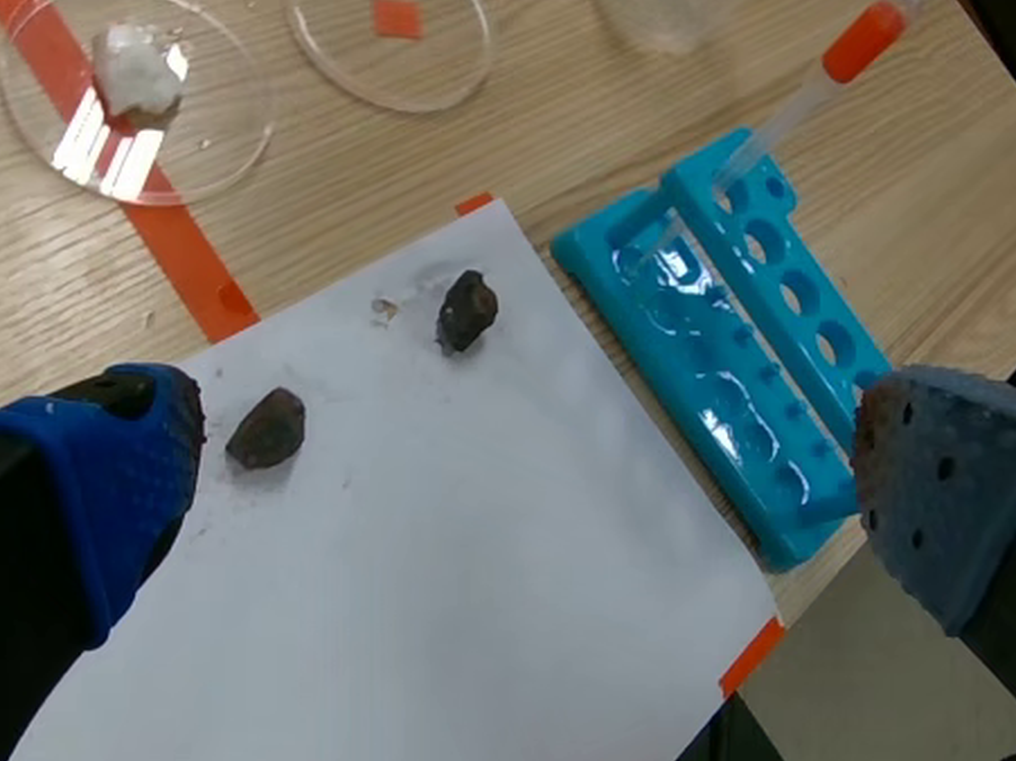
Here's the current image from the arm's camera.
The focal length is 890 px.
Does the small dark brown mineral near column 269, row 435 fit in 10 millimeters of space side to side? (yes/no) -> no
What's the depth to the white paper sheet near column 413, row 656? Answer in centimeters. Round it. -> 29 centimeters or so.
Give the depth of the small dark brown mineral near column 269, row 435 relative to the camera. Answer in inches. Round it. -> Depth: 11 inches.
